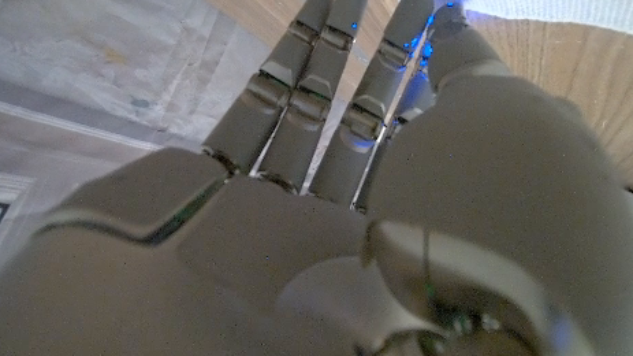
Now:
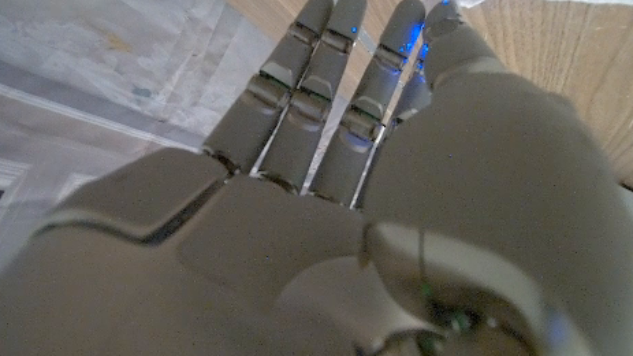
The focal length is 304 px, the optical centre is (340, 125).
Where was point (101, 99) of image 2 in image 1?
[100, 111]
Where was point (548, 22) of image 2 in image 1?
[513, 36]
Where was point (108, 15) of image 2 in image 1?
[104, 30]
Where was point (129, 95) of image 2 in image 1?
[127, 106]
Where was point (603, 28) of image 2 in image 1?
[561, 42]
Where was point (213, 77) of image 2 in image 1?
[210, 84]
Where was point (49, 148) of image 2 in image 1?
[52, 161]
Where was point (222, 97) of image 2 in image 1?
[219, 104]
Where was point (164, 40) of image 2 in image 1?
[159, 51]
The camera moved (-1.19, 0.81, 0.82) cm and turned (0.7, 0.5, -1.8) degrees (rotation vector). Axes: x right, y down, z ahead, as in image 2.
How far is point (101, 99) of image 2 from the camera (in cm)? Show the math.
In image 1: (100, 111)
Lens distortion: small
Without the rotation = (100, 111) rotated by (-0.7, -0.5, 1.8) degrees = (96, 107)
Shift in y = 107 - 99 = 8 px, too small to triangulate
Depth by eye: about 35.8 cm
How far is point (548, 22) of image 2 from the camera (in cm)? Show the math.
In image 1: (513, 36)
Lens distortion: small, but non-square pixels can throw off triangulation
Depth by eye: about 13.6 cm
